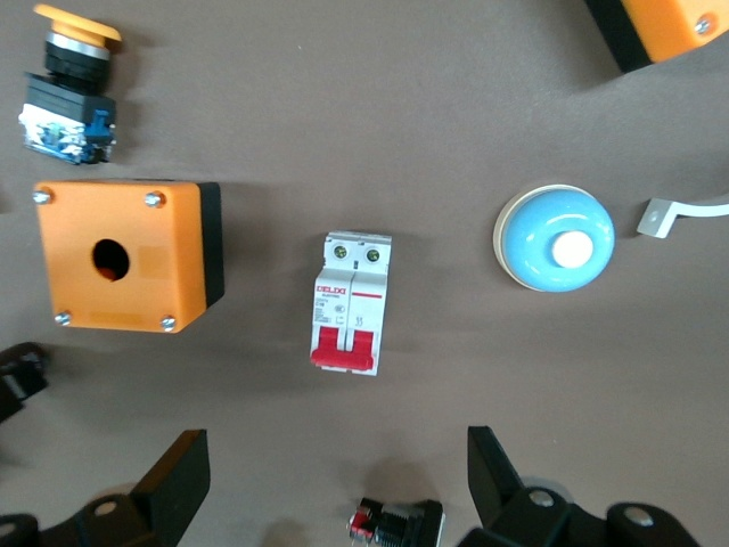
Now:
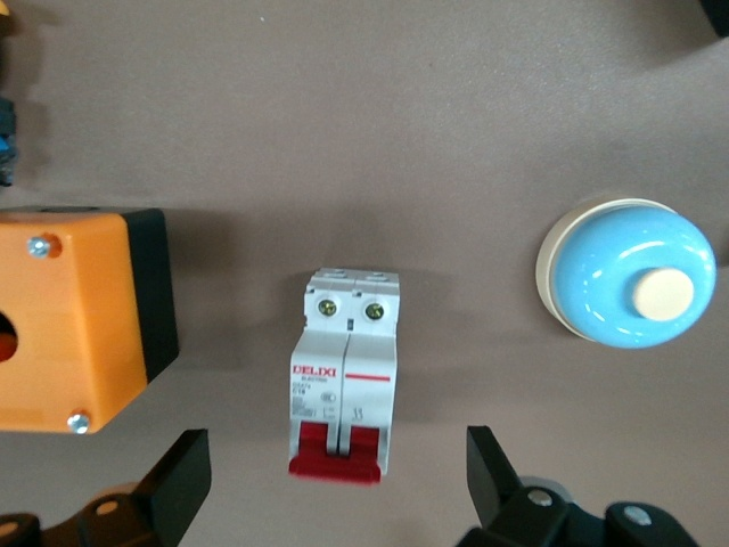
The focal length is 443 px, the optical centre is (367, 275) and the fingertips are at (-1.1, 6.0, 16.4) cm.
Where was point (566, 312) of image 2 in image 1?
[511, 265]
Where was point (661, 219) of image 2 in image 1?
[576, 199]
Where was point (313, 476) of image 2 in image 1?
[327, 362]
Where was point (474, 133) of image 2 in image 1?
[449, 134]
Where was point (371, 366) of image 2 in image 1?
[370, 288]
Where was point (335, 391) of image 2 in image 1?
[344, 304]
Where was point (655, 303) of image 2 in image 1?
[567, 256]
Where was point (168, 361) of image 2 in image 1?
[218, 296]
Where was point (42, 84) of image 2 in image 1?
[137, 89]
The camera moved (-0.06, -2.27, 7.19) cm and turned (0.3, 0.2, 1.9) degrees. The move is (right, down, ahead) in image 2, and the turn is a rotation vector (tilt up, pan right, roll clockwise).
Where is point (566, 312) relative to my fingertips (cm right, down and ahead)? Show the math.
Match in image 1: (511, 265)
Lens distortion: small
Corrected for the turn = (511, 265) rotated by (-0.3, -0.2, -1.9) degrees = (509, 263)
Shift in x = 509 - 566 = -57 px
Pixels from centre = 509 - 367 = 142 px
Depth = (focal length * move right - pixels from centre * move ahead) / shift = (443 * (-0.06) - 142 * 7.19) / (-57) = (-26.58 - 1020.98) / (-57) = -1047.56 / (-57) = 18.4 cm
Right of the camera = (x - centre x) * depth / focal length = (566 - 367) * 18.4 / 443 = 8.3 cm
Down from the camera = (y - centre y) * depth / focal length = (312 - 275) * 18.4 / 443 = 1.5 cm
From the fingertips = (right, down, depth) - fingertips = (8.3, 1.5, 18.4) - (-1.1, 6.0, 16.4) = (9.4, -4.5, 2.0) cm
Between the fingers? no
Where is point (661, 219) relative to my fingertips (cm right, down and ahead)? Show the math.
Match in image 1: (576, 199)
Lens distortion: small
Corrected for the turn = (576, 199) rotated by (-0.3, -0.2, -1.9) degrees = (571, 195)
Shift in x = 571 - 661 = -90 px
Pixels from centre = 571 - 367 = 204 px
Depth = (focal length * move right - pixels from centre * move ahead) / shift = (443 * (-0.06) - 204 * 7.19) / (-90) = (-26.58 - 1466.76) / (-90) = -1493.34 / (-90) = 16.6 cm
Right of the camera = (x - centre x) * depth / focal length = (661 - 367) * 16.6 / 443 = 11.0 cm
Down from the camera = (y - centre y) * depth / focal length = (219 - 275) * 16.6 / 443 = -2.1 cm
From the fingertips = (right, down, depth) - fingertips = (11.0, -2.1, 16.6) - (-1.1, 6.0, 16.4) = (12.1, -8.1, 0.2) cm
Between the fingers? no
